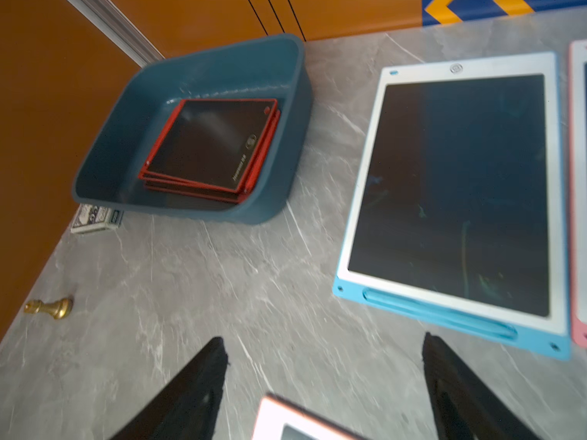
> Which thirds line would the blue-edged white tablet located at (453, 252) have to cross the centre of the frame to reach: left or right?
left
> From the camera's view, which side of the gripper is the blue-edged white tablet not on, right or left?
left
